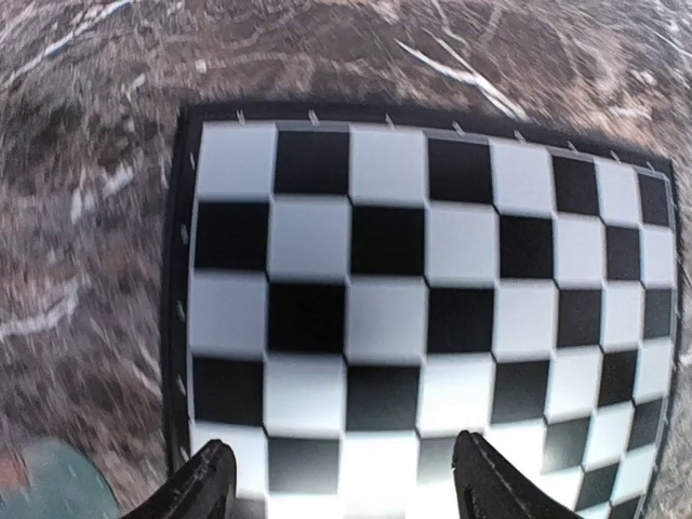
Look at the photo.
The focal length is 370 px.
<question>Find the depth of point (581, 393).
(A) 23.9 centimetres
(B) 14.4 centimetres
(C) 8.7 centimetres</question>
<answer>B</answer>
<question>Find the depth of point (105, 276).
(A) 8.7 centimetres
(B) 15.8 centimetres</question>
<answer>B</answer>
<question>Find the depth of point (197, 77).
(A) 16.7 centimetres
(B) 35.8 centimetres</question>
<answer>A</answer>
<question>Find the depth of point (169, 281).
(A) 14.4 centimetres
(B) 6.9 centimetres
(C) 9.9 centimetres
(D) 4.7 centimetres</question>
<answer>A</answer>
<question>Find the depth of point (546, 214).
(A) 30.3 centimetres
(B) 15.0 centimetres</question>
<answer>B</answer>
